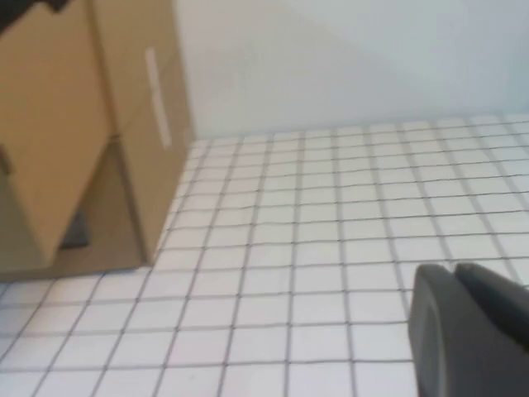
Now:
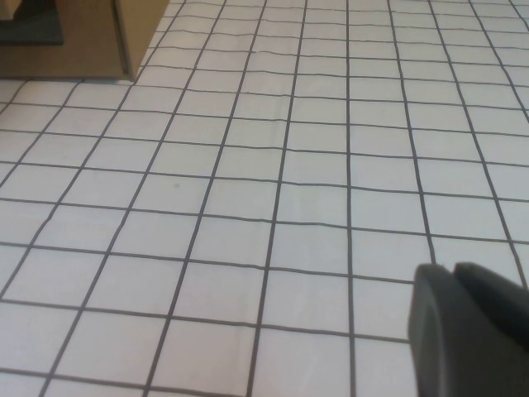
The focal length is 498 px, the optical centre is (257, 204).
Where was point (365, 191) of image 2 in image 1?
[372, 363]
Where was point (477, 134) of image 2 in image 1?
hidden
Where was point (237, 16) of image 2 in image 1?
[239, 190]
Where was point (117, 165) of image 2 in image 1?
[140, 359]
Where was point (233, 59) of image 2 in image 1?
[238, 234]
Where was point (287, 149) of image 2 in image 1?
[294, 323]
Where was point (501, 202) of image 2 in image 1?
hidden
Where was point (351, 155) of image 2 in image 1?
[355, 323]
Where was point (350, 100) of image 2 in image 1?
[348, 264]
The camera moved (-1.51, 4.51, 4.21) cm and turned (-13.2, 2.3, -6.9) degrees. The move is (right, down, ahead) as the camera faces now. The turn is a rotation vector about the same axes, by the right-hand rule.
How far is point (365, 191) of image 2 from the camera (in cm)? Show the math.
In image 1: (372, 363)
Lens distortion: small
Corrected for the turn = (372, 363) rotated by (13.2, -2.3, 6.9) degrees = (334, 253)
Shift in y = 253 − 191 = 62 px
Pixels from centre = 253 − 204 = 49 px
Depth = (focal length × move down − pixels from centre × move ahead) ÷ shift = (498 × 4.51 − 49 × 4.21) ÷ 62 = (2245.98 − 206.29) ÷ 62 = 2039.69 ÷ 62 = 32.9 cm
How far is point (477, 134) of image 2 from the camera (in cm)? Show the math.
In image 1: hidden, so can't triangulate
Estimated depth ≈ 38.3 cm
